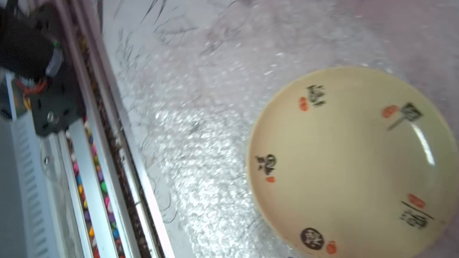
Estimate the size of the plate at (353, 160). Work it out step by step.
Real span ≈ 15.5 cm
Opposite edges: (300, 251), (409, 85)
Apparent span = √((409 − 300)² + (251 − 85)²) = 199 px
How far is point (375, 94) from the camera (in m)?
0.176
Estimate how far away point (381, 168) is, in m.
0.169
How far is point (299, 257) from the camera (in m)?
0.173
